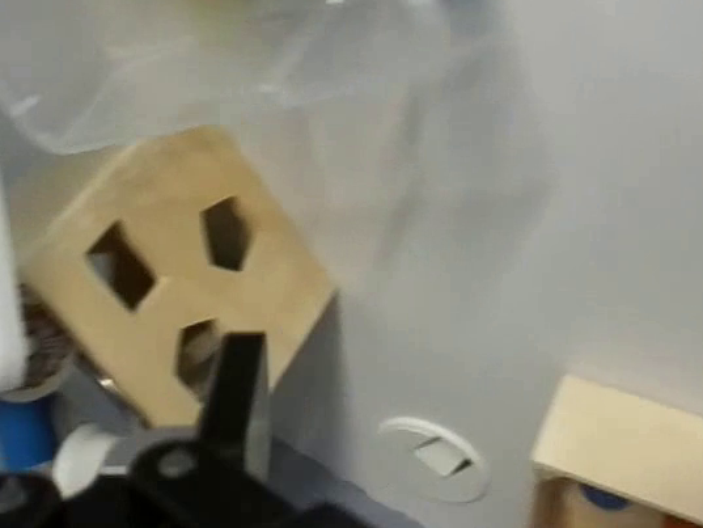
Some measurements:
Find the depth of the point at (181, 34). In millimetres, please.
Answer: 422 millimetres
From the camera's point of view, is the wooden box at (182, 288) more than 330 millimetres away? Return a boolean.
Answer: True
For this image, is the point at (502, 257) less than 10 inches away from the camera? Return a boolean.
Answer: False
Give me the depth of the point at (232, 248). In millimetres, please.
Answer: 513 millimetres
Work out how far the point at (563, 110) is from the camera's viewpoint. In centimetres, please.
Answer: 40.8 centimetres
